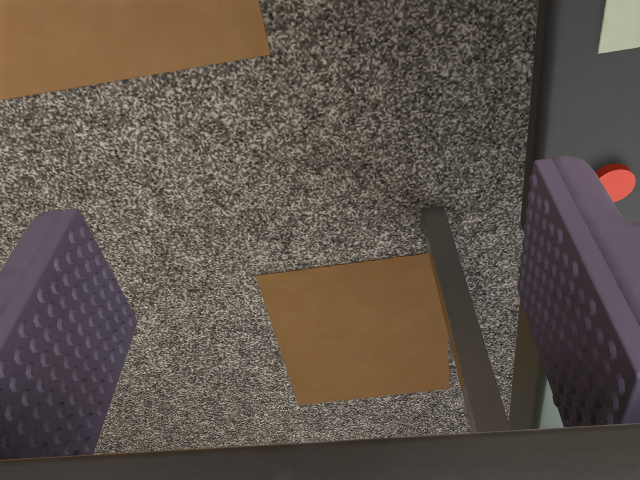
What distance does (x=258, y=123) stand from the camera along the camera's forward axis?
111.0 cm

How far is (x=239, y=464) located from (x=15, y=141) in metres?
1.232

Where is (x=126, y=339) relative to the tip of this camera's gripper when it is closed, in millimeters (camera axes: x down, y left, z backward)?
(22, 45, -9)

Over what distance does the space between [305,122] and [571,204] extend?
103.5cm

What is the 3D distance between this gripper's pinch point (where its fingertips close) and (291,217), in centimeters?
113.4

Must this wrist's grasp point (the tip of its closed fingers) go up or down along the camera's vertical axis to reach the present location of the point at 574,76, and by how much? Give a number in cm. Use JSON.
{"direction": "up", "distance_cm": 5.9}

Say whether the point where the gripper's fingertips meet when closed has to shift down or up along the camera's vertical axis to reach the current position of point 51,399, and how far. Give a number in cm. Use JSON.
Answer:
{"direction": "down", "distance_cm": 2.7}

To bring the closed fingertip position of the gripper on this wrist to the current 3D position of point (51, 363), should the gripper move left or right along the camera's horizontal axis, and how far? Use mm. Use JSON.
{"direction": "left", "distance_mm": 49}

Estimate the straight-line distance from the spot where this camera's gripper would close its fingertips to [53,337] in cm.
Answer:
5.6

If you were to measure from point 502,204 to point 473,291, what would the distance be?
271 mm

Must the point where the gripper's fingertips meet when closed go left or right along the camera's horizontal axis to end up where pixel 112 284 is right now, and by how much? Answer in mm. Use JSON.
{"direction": "left", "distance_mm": 46}

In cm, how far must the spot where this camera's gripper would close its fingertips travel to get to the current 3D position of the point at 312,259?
121.5

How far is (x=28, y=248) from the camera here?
0.373 feet

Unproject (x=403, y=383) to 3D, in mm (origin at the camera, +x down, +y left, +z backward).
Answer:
(415, -241, -1659)

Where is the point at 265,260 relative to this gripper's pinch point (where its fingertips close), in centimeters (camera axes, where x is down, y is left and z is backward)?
(4.6, 12.5, -121.4)

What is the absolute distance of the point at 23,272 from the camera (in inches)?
4.27

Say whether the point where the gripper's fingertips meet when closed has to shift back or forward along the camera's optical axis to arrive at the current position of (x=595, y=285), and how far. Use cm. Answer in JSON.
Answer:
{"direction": "back", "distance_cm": 4.4}

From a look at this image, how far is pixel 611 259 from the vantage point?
3.53 inches

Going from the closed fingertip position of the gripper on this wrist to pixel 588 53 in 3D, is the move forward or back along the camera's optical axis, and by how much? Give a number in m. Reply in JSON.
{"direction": "forward", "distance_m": 0.061}

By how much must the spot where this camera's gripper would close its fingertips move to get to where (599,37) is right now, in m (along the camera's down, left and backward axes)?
(-0.069, -0.094, -0.058)
